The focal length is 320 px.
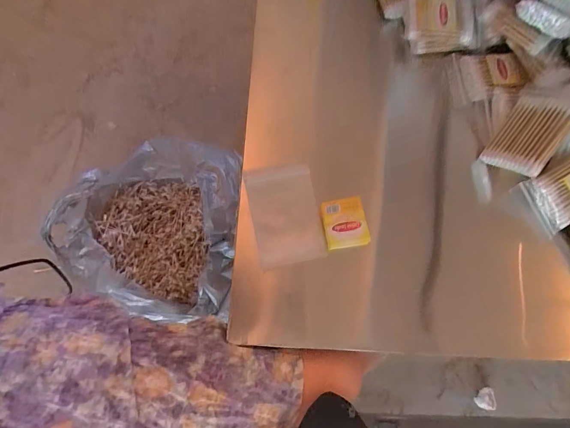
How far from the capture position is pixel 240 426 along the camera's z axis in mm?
284

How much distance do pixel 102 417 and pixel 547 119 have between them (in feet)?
1.545

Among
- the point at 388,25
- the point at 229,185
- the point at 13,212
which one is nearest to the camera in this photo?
the point at 388,25

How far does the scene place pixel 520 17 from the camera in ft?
1.079

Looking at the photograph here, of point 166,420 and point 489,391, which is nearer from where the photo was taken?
point 166,420

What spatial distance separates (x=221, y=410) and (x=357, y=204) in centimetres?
22.2

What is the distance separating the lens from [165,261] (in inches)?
28.76

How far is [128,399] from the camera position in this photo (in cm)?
25.6

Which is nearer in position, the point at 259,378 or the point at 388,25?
the point at 259,378

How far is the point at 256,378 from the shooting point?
0.938 ft

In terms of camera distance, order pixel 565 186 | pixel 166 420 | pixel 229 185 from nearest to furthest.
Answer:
pixel 166 420 → pixel 565 186 → pixel 229 185

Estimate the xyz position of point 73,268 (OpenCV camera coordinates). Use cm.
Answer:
(-44.7, 11.6, 67.9)

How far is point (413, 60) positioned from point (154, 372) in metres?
0.449

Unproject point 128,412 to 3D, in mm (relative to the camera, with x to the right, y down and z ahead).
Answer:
(-124, 157, 254)

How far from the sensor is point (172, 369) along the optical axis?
0.906 ft

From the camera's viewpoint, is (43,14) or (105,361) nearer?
(105,361)

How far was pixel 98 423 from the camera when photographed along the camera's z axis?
25.0cm

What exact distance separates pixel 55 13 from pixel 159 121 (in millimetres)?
455

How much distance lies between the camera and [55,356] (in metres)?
0.263

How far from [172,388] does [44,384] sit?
9.5cm

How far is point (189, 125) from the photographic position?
3.326 feet

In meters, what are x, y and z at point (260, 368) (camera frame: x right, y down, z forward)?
(-0.022, 0.140, 0.291)

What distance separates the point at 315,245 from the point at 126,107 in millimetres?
913
